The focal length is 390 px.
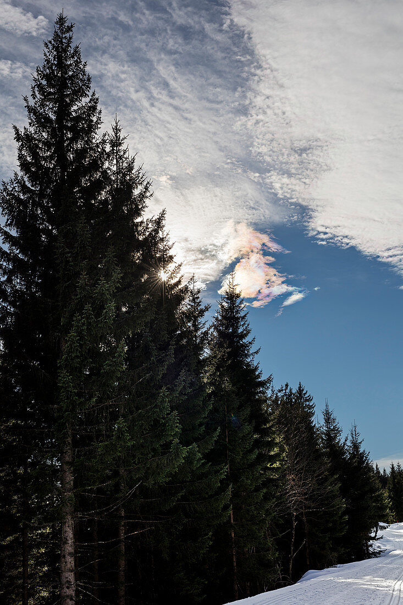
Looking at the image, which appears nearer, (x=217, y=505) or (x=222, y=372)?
(x=217, y=505)

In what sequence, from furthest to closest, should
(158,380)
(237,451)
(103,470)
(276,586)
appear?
1. (276,586)
2. (237,451)
3. (158,380)
4. (103,470)

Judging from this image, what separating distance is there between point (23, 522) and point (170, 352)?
234 inches

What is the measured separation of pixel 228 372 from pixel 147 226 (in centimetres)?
815

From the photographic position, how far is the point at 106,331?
32.0 ft

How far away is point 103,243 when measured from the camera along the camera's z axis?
1154 cm

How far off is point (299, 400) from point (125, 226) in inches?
1466

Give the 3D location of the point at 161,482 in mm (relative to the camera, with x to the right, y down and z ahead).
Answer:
(-1170, 5248, 11461)

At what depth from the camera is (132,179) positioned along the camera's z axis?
13.1 meters

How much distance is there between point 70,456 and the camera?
994cm

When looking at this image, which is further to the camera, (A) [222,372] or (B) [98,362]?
(A) [222,372]

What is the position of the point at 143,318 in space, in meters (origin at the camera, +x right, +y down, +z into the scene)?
(-1.60, 0.45, 10.89)

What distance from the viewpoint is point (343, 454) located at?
111 feet

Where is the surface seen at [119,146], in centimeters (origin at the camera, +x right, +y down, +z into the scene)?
(-273, -517, 1304)

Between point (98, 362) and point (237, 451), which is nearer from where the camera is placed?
point (98, 362)

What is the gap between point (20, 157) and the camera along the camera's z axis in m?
11.4

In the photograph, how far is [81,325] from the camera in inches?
366

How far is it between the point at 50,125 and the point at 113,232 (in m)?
3.68

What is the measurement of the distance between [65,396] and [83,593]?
31.8 feet

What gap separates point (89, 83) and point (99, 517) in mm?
13232

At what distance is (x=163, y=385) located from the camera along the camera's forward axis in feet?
39.8

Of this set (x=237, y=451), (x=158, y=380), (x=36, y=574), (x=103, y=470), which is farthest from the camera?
(x=237, y=451)

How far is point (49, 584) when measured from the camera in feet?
29.7
